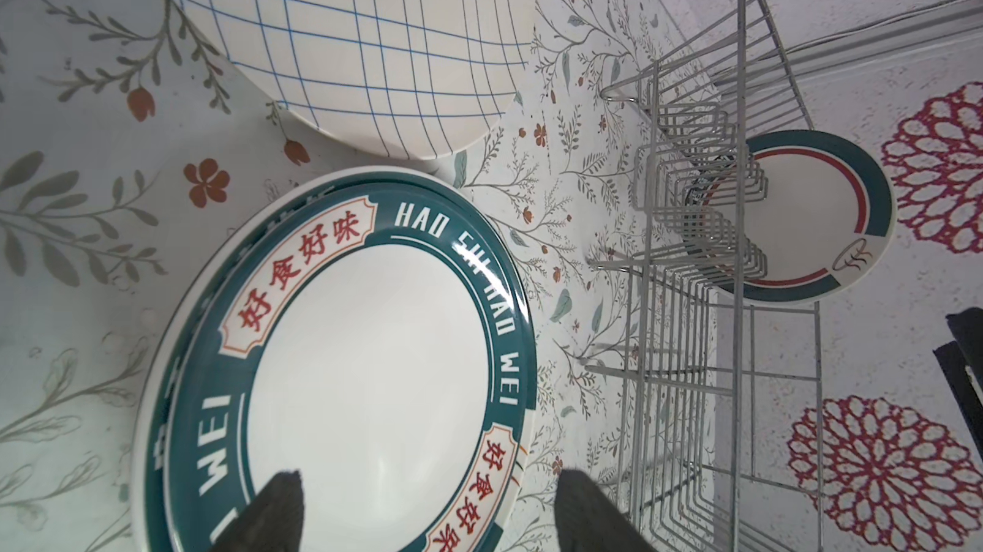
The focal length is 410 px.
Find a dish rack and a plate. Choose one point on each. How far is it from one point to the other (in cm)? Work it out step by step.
Dish rack: pixel (735, 546), depth ~ 23.6 cm
Plate: pixel (821, 224), depth ~ 41.4 cm
Difference in the image plane ~ 28.6 cm
Depth difference = 41.4 - 23.6 = 17.8 cm
Straight-line distance = sqrt(difference in the image plane**2 + depth difference**2) = sqrt(28.6**2 + 17.8**2) = 33.7 cm
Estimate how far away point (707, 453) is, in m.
0.587
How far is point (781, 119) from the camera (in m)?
0.631
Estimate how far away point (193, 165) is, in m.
0.151
